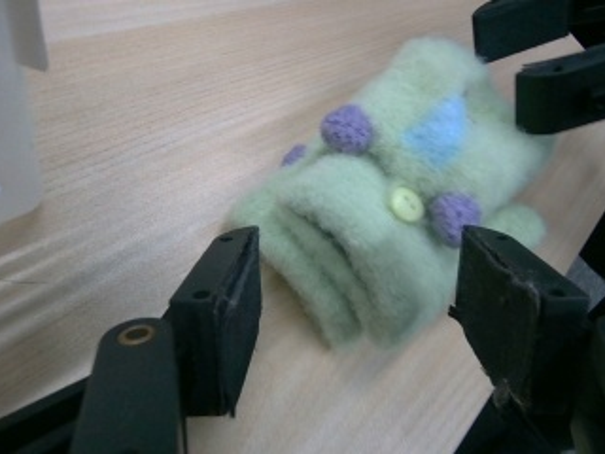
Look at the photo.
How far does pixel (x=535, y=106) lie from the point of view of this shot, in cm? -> Approximately 12.8 cm
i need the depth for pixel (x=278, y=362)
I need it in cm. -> Approximately 12.6 cm
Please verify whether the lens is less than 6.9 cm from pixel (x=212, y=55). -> Nope
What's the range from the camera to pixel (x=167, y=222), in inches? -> Approximately 5.1 in
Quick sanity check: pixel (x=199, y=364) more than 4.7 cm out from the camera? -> Yep
